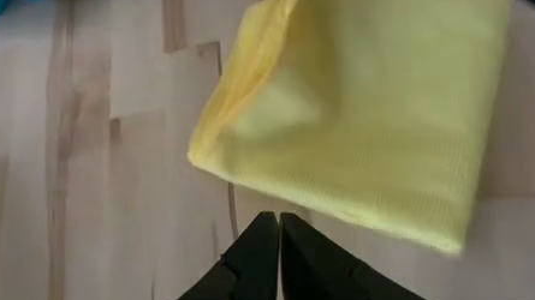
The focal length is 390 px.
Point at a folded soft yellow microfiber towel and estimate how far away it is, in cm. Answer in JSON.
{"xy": [370, 109], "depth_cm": 21.8}
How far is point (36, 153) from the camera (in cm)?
29.1
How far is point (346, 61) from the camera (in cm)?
22.9
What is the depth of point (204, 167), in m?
0.23
